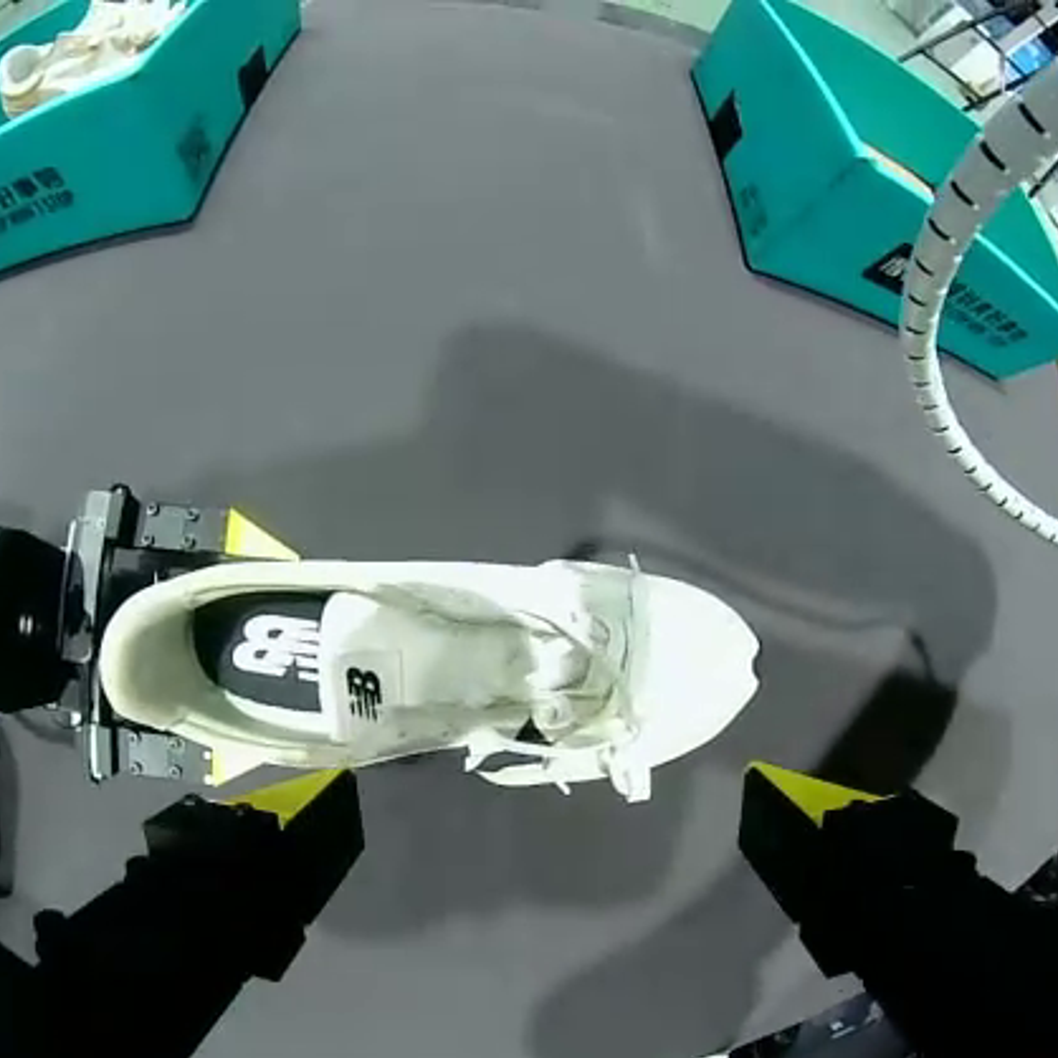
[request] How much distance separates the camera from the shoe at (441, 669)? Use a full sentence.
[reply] The camera sees the shoe at (441, 669) at a depth of 19.0 centimeters.
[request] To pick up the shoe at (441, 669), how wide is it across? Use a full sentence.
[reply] To fit around the shoe at (441, 669), the fingers should spread 6.9 centimeters.
